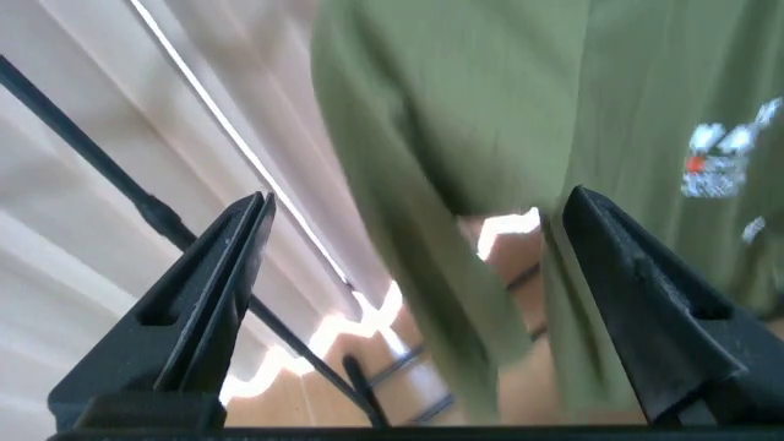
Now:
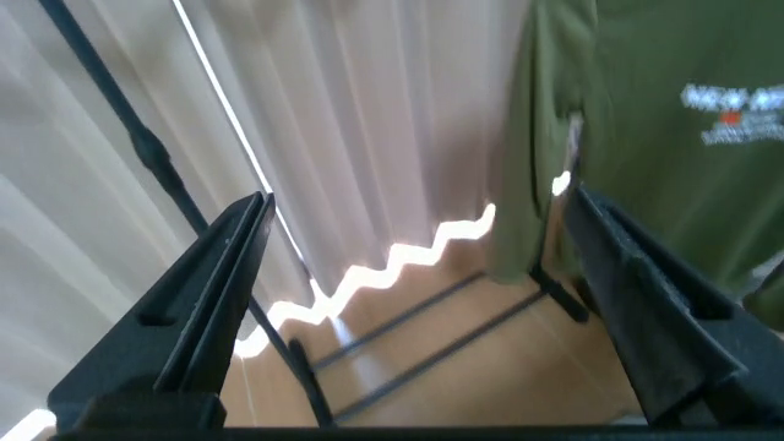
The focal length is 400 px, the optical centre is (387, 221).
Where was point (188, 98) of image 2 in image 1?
[201, 142]
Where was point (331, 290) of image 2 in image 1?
[378, 302]
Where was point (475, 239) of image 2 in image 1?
[526, 233]
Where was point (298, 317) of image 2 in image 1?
[349, 331]
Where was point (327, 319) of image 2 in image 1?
[378, 332]
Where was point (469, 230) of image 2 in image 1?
[518, 224]
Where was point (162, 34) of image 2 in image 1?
[164, 86]
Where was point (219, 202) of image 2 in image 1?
hidden
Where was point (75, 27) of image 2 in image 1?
[61, 111]
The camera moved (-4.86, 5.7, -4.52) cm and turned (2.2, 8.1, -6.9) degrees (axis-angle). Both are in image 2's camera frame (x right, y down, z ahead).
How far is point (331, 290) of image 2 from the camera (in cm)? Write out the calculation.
In image 1: (378, 302)
Lens distortion: small
With the camera's turn undone = (378, 302) rotated by (-2.2, -8.1, 6.9) degrees = (310, 314)
Disparity in y = 314 − 290 = 24 px
Pixels from centre = 314 − 221 = 93 px
Depth = (focal length × move down − pixels from centre × move ahead) ÷ disparity = (400 × 5.7 − 93 × (-4.52)) ÷ 24 = (2280 − (-420.36)) ÷ 24 = 2700.36 ÷ 24 = 112.5 cm
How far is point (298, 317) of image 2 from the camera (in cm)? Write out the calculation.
In image 1: (349, 331)
Lens distortion: small
With the camera's turn undone = (349, 331) rotated by (-2.2, -8.1, 6.9) degrees = (276, 342)
Disparity in y = 342 − 317 = 25 px
Pixels from centre = 342 − 221 = 121 px
Depth = (focal length × move down − pixels from centre × move ahead) ÷ disparity = (400 × 5.7 − 121 × (-4.52)) ÷ 25 = (2280 − (-546.92)) ÷ 25 = 2826.92 ÷ 25 = 113.1 cm
